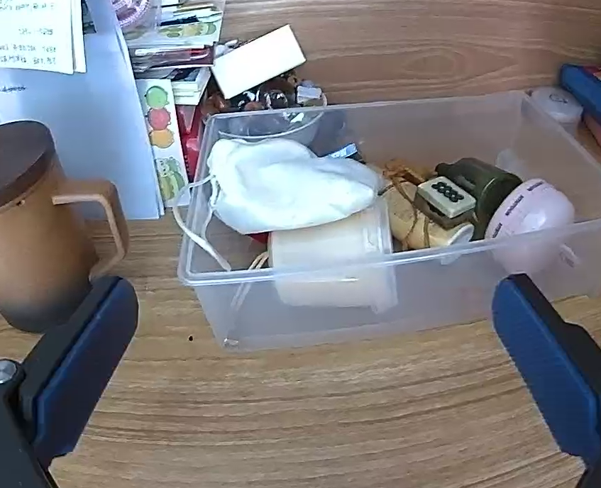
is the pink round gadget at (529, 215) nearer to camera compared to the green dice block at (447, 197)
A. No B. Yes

B

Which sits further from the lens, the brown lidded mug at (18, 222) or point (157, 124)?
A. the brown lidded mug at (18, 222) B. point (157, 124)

B

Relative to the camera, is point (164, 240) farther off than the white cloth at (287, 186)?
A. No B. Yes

B

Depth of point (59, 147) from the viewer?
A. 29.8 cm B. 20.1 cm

A

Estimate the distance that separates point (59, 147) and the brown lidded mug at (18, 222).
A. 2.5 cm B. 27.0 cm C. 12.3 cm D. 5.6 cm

C

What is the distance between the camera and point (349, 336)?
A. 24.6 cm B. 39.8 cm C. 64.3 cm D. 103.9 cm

A

